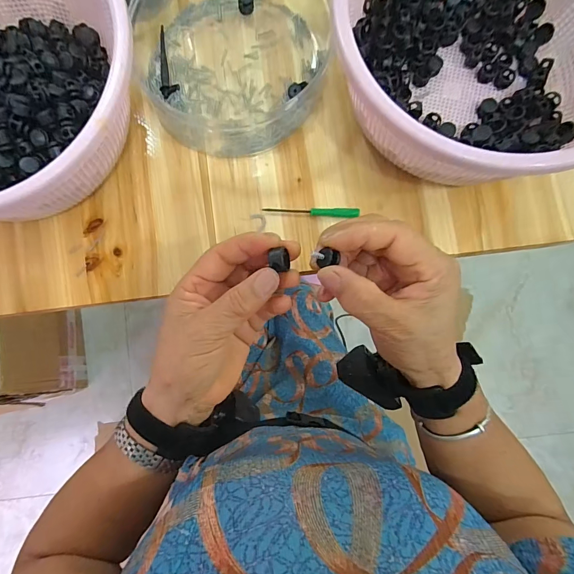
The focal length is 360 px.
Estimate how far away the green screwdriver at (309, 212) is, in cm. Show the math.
Opposite edges: (262, 211), (360, 211)
True span across the view ≈ 10.2 cm
Span in the image = 360 − 262 = 98 px
Depth = focal length × true span ÷ span in the image = 360 × 10.2 ÷ 98 = 37.5 cm
